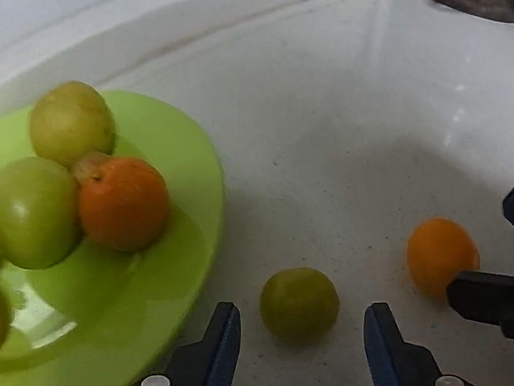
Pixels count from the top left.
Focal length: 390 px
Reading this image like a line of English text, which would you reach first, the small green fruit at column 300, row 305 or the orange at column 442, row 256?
the small green fruit
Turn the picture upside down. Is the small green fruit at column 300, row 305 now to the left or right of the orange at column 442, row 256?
right
